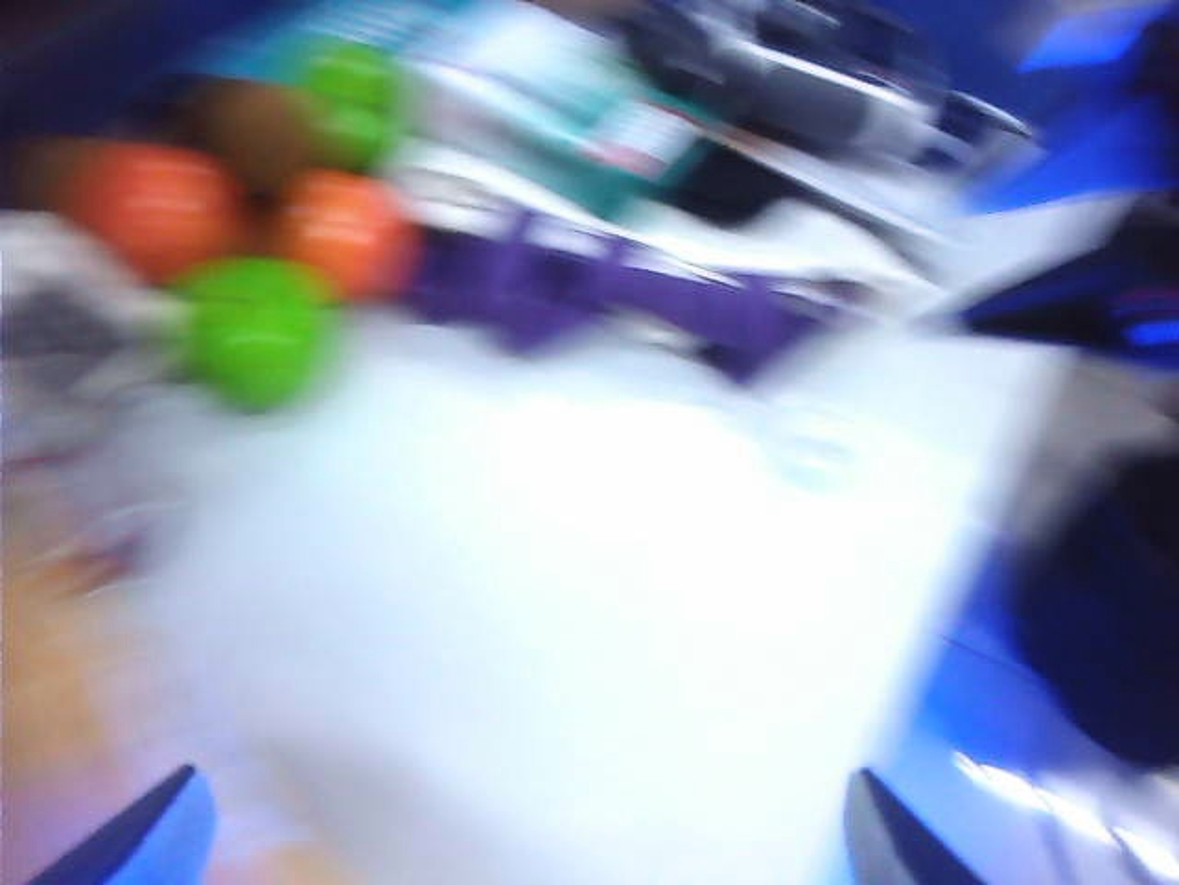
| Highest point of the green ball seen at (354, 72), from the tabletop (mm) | 110 |
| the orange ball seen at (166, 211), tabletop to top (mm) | 105 |
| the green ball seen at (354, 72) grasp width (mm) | 52 |
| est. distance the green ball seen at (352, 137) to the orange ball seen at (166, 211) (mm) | 113 |
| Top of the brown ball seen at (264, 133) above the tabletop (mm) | 125 |
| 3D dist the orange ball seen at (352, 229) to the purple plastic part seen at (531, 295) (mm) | 108 |
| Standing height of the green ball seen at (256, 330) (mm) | 70 |
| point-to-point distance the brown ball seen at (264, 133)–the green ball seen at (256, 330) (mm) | 106 |
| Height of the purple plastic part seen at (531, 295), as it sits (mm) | 59 |
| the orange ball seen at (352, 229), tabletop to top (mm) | 75 |
